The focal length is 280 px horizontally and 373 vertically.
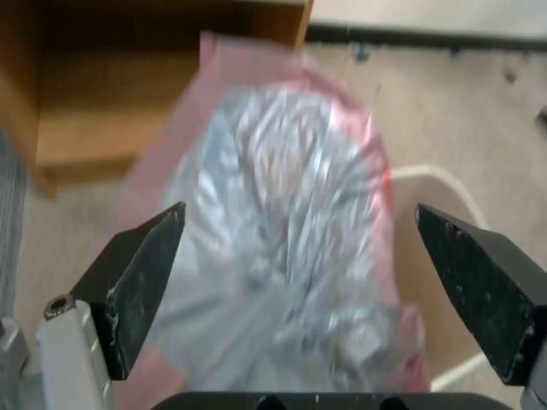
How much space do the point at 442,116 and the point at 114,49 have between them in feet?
2.89

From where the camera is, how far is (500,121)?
36.80 inches

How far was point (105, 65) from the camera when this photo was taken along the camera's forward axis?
514mm

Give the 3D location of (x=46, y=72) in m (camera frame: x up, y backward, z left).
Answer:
(0.172, -0.476, 0.392)

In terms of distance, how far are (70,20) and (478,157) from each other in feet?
3.44

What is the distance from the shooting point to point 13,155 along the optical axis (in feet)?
1.54

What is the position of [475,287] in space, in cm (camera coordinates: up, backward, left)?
(-1.9, -8.8, -6.4)

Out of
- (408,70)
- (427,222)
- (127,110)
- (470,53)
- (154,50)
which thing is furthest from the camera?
(470,53)

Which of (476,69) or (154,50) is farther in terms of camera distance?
(476,69)

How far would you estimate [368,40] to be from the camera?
2.840ft

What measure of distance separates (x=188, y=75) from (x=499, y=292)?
0.57 meters

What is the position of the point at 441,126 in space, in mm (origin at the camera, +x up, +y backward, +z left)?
(176, -826, -498)

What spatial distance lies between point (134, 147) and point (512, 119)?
117.7cm

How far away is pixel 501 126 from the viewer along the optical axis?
0.92 m

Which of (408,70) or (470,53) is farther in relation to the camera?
(470,53)

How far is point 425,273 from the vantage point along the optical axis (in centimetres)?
33.1

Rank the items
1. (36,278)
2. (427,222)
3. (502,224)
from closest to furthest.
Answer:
(427,222) < (36,278) < (502,224)

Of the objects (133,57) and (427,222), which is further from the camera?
(133,57)

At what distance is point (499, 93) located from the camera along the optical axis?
1010mm

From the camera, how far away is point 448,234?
0.10m

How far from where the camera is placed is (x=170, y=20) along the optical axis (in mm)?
611

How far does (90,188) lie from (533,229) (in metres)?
1.06

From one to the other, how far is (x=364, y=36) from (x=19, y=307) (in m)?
0.93
